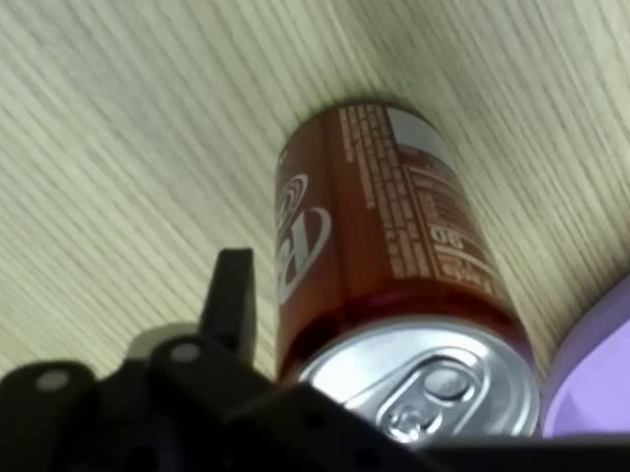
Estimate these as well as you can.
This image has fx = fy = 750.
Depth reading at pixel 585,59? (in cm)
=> 22.5 centimeters
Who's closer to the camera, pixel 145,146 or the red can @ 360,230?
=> The red can @ 360,230
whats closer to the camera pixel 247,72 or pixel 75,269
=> Pixel 247,72
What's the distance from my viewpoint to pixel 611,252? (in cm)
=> 26.8 centimeters
